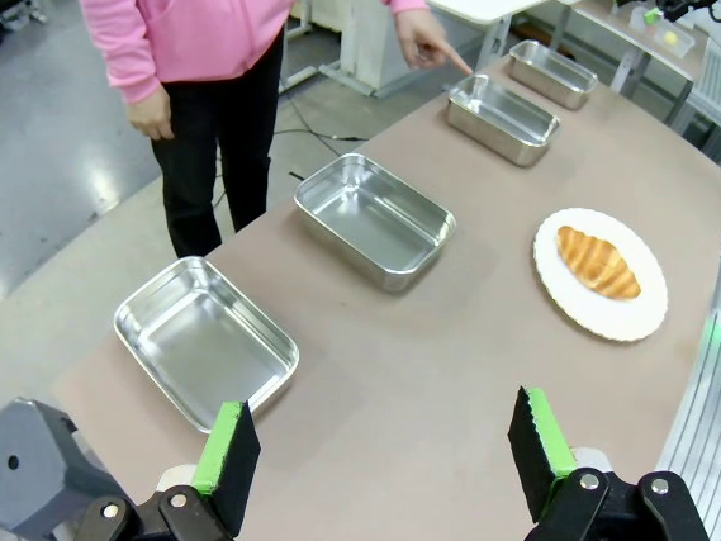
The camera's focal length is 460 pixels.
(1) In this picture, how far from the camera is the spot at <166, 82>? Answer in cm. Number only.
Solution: 79
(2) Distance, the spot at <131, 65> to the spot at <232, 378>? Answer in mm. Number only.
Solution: 511
